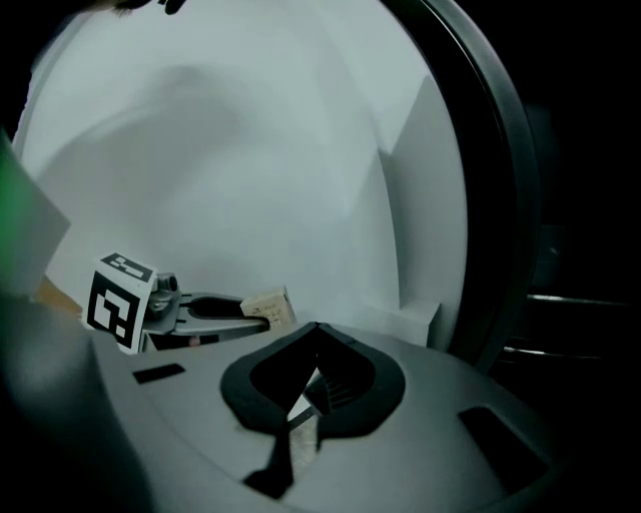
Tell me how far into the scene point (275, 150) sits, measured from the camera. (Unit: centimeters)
Maybe 32.6 cm.

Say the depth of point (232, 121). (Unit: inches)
Looks like 9.9 in.

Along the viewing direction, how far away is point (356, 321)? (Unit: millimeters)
I'd estimate 547 mm.

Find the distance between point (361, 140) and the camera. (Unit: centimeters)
Depth: 33.8 cm.

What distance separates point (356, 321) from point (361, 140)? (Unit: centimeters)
Roughly 59.8 cm in a straight line.

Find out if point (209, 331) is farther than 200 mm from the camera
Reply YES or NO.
NO

